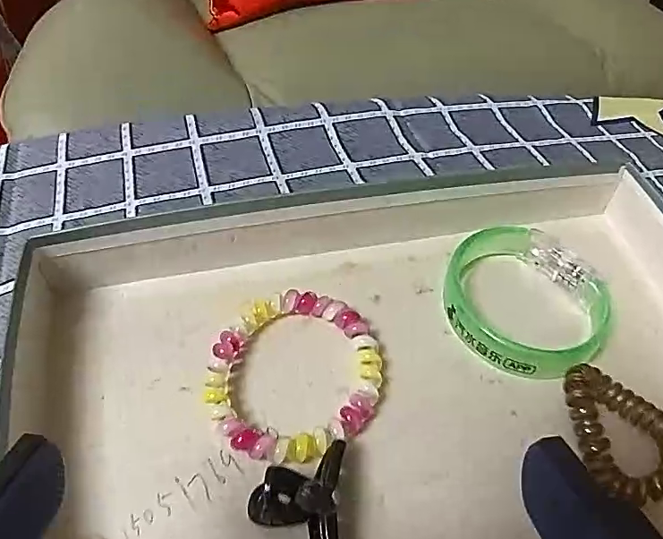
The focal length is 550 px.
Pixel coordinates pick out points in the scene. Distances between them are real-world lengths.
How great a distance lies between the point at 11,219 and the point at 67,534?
175mm

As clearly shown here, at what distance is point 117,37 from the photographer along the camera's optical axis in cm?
53.6

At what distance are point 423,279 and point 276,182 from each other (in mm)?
98

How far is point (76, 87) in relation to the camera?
466mm

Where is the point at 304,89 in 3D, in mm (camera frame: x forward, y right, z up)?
(545, -26, 185)

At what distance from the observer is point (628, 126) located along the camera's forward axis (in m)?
0.361

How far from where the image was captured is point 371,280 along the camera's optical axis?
0.768 ft

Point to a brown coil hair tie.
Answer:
(627,431)

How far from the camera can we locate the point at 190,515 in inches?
6.35

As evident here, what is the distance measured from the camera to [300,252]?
23.9 cm

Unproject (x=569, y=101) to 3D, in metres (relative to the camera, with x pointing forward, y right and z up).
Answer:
(0.370, 0.177, 0.124)

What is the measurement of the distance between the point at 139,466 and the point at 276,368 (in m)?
0.062

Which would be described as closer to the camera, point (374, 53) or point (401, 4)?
point (374, 53)

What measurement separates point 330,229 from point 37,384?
13.4 centimetres

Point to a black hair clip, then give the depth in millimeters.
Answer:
(305, 507), 152 millimeters

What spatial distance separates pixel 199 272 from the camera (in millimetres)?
231

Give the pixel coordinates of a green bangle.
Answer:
(529, 314)

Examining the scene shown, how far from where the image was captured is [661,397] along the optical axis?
202mm

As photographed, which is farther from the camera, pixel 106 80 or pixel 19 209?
pixel 106 80

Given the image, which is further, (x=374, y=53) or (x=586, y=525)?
(x=374, y=53)
